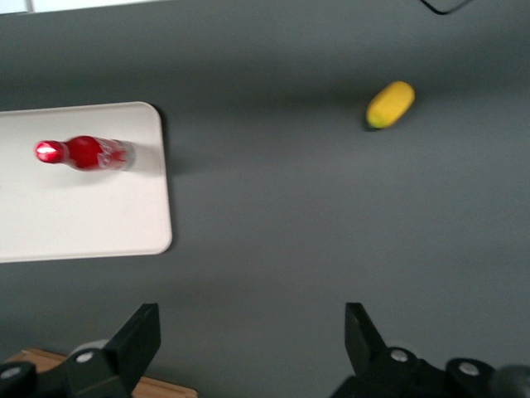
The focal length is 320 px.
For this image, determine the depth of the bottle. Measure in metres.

approximately 0.428 m

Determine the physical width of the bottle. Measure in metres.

approximately 0.047 m

